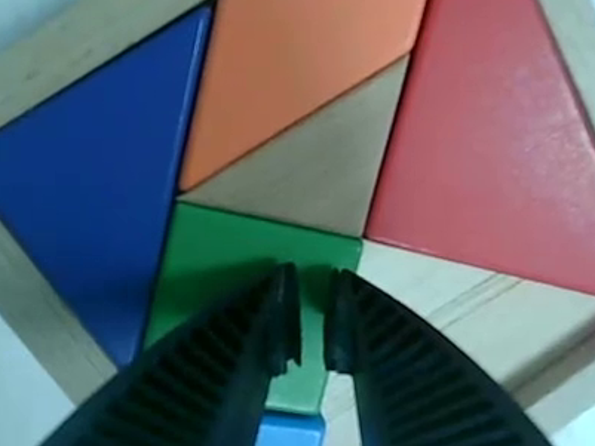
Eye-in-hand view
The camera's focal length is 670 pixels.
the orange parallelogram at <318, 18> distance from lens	116 mm
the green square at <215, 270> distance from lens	121 mm
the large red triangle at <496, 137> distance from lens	126 mm
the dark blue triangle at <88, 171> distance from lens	115 mm
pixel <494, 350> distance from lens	143 mm
